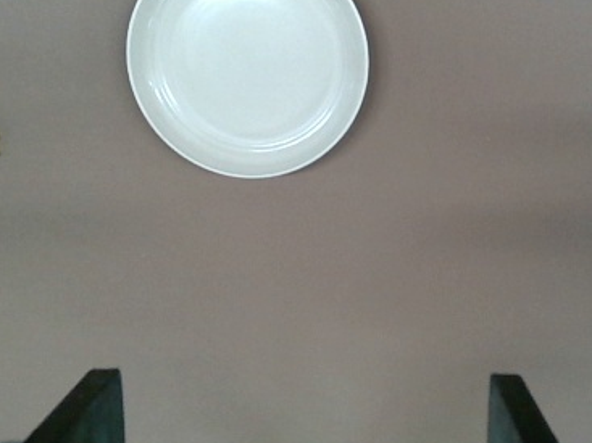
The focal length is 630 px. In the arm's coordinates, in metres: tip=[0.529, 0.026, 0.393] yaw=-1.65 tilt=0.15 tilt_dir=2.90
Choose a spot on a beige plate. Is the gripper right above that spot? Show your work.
Beige plate: at (247, 57)
Going straight down, the gripper lands at: (345, 115)
Error right in the picture ≈ -0.083 m
Error up in the picture ≈ 0.048 m
Picture right, in the arm's axes = (cos(yaw), sin(yaw)) = (cos(-1.65), sin(-1.65)) = (-0.079, -0.997)
Picture up, in the arm's axes = (-sin(yaw), cos(yaw)) = (0.997, -0.079)
Move = error right × picture right + error up × picture up = -0.083 × (-0.079, -0.997) + 0.048 × (0.997, -0.079) = (0.054, 0.079) m
Target = tip + move = (0.529, 0.026) + (0.054, 0.079) = (0.583, 0.105) m
Distance to move = √(0.054² + 0.079²) = 0.096 m
Lined up (within 0.02 m)? 0.096 ≥ 0.02, so no
